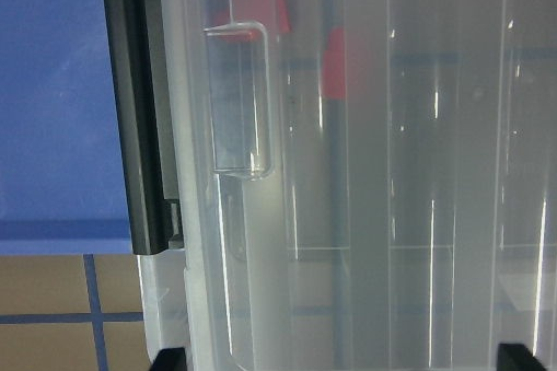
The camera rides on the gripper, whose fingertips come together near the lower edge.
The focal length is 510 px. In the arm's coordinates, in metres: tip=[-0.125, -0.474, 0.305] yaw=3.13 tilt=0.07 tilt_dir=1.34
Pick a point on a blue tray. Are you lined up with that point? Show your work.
Blue tray: at (35, 177)
Going straight down, the gripper lands at: (320, 179)
Offset right in the image: about -0.261 m
Offset up in the image: about 0.005 m
Image right, in the arm's axes = (cos(yaw), sin(yaw)) = (cos(3.13), sin(3.13)) = (-1.000, 0.012)
Image up, in the arm's axes = (-sin(yaw), cos(yaw)) = (-0.012, -1.000)
Move = offset right * image right + offset up * image up = -0.261 * (-1.000, 0.012) + 0.005 * (-0.012, -1.000) = (0.261, -0.008) m
Target = tip + move = (-0.125, -0.474) + (0.261, -0.008) = (0.136, -0.482) m
Length of the move = sqrt(0.261^2 + (-0.008)^2) = 0.261 m
Lined up (within 0.02 m)? 0.261 >= 0.02, so no
